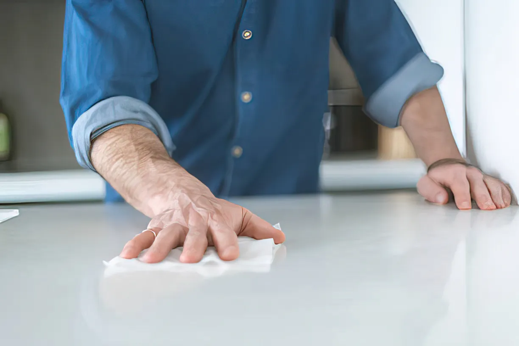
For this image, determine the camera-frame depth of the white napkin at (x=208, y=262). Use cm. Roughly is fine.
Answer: Around 89 centimetres.
